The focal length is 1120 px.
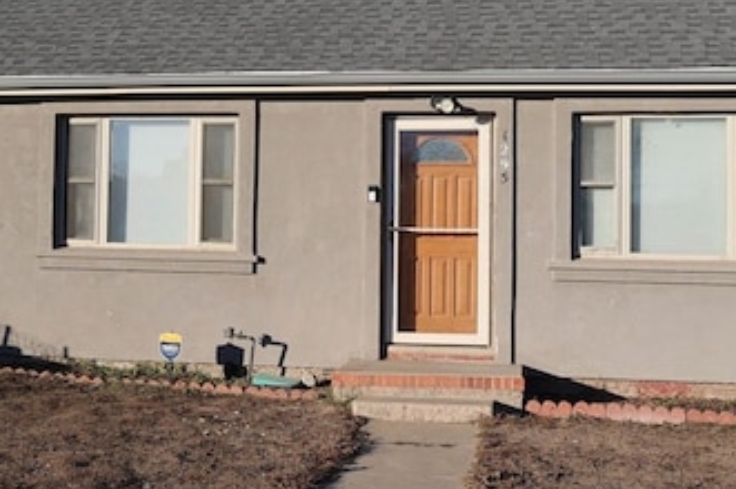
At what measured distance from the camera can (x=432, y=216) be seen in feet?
33.5

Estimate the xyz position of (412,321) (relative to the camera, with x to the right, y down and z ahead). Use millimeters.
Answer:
(396, 687, 10217)

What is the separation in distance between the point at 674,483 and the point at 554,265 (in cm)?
304

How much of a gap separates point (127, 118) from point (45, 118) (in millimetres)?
789

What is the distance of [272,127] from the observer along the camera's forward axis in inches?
398

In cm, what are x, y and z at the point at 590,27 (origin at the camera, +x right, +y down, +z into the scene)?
(198, -194, 1004)

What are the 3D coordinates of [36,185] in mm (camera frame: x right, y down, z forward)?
(-3133, -555, 10437)

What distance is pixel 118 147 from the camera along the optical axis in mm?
10446

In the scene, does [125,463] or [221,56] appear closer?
[125,463]

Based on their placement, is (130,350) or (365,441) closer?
(365,441)

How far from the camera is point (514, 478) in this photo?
6937 millimetres

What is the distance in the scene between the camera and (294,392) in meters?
9.79

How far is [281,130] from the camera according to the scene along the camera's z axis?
1010cm

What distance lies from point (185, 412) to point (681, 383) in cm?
414

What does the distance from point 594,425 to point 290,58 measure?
13.3ft

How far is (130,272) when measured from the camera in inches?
406

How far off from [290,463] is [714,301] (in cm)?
425

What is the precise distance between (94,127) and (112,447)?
4.03 meters

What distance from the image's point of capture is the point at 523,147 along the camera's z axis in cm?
982

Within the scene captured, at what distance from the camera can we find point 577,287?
974cm
